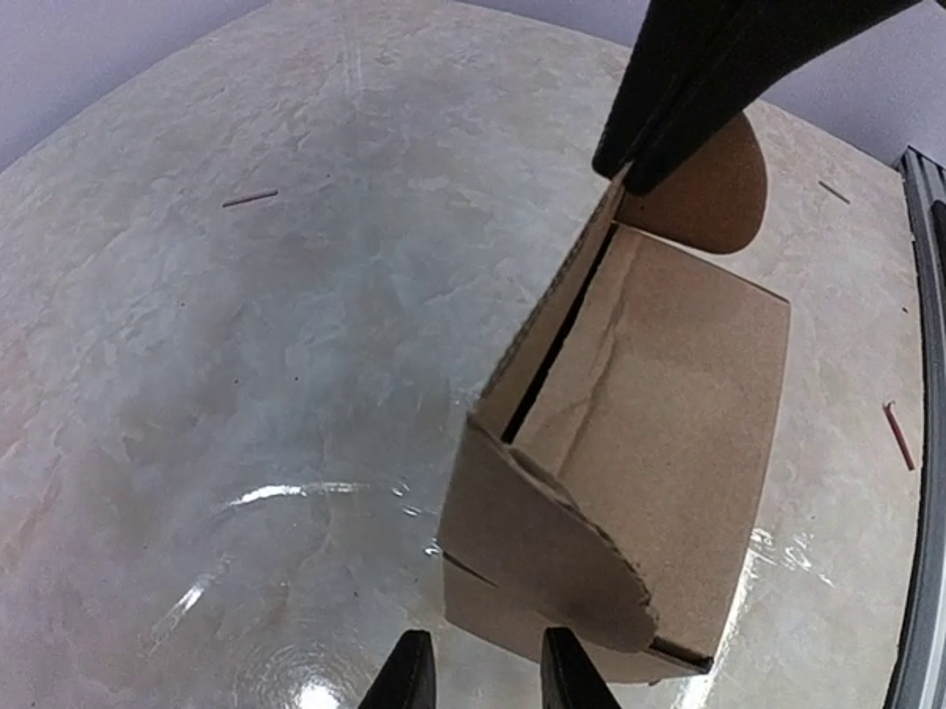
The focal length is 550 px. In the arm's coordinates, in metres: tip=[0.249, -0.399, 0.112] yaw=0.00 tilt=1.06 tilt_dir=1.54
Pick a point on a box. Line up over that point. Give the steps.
Box: at (583, 531)
Where the gripper would land: (470, 680)
Gap right in the image ~ 0.012 m
Gap up in the image ~ 0.012 m
Image right, in the arm's axes = (cos(yaw), sin(yaw)) = (cos(0.00), sin(0.00)) = (1.000, 0.000)
Image up, in the arm's axes = (-sin(yaw), cos(yaw)) = (0.000, 1.000)
Move = gap right * image right + gap up * image up = 0.012 * (1.000, 0.000) + 0.012 * (0.000, 1.000) = (0.012, 0.012) m
New position = tip + move = (0.249, -0.399) + (0.012, 0.012) = (0.261, -0.387) m
Distance to move = sqrt(0.012**2 + 0.012**2) = 0.017 m
Already lined up (within 0.02 m)? 0.017 < 0.02, so yes
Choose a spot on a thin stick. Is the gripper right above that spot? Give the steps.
Thin stick: at (893, 423)
Where the gripper would land: (470, 680)
Gap right in the image ~ 0.237 m
Gap up in the image ~ 0.104 m
Image right, in the arm's axes = (cos(yaw), sin(yaw)) = (cos(0.00), sin(0.00)) = (1.000, 0.000)
Image up, in the arm's axes = (-sin(yaw), cos(yaw)) = (0.000, 1.000)
Move = gap right * image right + gap up * image up = 0.237 * (1.000, 0.000) + 0.104 * (0.000, 1.000) = (0.237, 0.104) m
New position = tip + move = (0.249, -0.399) + (0.237, 0.104) = (0.486, -0.295) m
Distance to move = sqrt(0.237**2 + 0.104**2) = 0.259 m
Lined up (within 0.02 m)? 0.259 >= 0.02, so no
